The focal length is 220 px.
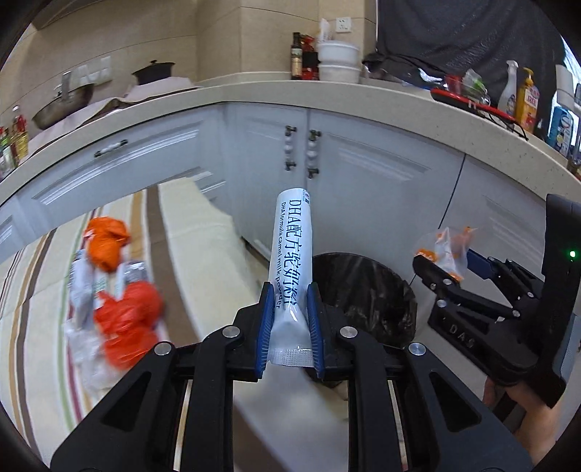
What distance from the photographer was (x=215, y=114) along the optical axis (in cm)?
67.3

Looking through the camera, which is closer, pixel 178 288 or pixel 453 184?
pixel 178 288

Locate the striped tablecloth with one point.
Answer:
(43, 290)

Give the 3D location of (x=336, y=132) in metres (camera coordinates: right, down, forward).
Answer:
(0.093, -0.213, 0.427)

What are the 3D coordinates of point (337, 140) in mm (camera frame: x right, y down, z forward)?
(97, -198, 437)

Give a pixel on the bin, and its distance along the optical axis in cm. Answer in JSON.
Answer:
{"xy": [363, 290], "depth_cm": 48.4}

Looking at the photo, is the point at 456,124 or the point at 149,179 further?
the point at 149,179

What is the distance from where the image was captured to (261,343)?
76 millimetres

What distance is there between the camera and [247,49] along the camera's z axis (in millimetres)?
646

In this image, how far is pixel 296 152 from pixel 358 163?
0.18m

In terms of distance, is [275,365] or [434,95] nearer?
[275,365]

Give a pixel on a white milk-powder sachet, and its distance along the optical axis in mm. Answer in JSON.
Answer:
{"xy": [290, 254], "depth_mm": 132}

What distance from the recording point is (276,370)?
148 millimetres

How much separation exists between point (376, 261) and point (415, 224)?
14.5cm

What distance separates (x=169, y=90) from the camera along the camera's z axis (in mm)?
583

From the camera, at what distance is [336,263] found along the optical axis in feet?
1.65

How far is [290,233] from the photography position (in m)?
0.14

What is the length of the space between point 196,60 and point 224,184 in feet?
2.67

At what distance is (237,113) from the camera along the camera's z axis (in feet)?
2.13

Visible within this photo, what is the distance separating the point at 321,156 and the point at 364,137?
0.13 meters
